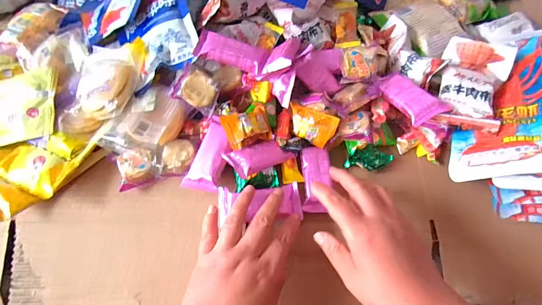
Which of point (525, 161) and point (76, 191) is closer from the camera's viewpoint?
point (525, 161)

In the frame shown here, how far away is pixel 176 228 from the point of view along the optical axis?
358 millimetres

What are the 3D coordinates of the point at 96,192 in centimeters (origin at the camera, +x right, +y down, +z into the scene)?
(-22.0, 5.1, 37.4)

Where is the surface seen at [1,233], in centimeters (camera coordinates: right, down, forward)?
(-32.5, 9.7, 35.9)

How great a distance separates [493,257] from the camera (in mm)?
352

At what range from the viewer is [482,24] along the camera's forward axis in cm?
46.7

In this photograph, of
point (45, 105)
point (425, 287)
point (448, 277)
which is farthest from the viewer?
point (45, 105)

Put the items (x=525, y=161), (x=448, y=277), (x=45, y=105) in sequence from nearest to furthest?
1. (x=525, y=161)
2. (x=448, y=277)
3. (x=45, y=105)

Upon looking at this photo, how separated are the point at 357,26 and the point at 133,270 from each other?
43.5 centimetres

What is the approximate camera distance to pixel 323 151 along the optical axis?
0.38m

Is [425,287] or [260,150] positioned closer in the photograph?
[425,287]

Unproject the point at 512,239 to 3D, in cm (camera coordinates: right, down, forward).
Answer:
(28.8, 10.4, 35.6)

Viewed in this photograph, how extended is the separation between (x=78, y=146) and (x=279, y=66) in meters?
0.27

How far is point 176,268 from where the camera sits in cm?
35.1

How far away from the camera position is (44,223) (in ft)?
1.19

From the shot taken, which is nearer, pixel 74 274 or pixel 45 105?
pixel 74 274

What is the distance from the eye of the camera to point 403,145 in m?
0.40

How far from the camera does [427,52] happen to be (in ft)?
1.38

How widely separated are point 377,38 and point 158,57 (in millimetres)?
313

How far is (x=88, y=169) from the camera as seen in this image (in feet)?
1.25

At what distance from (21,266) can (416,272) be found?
43.6 centimetres

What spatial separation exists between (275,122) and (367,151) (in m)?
0.12

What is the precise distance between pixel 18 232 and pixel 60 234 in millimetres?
50
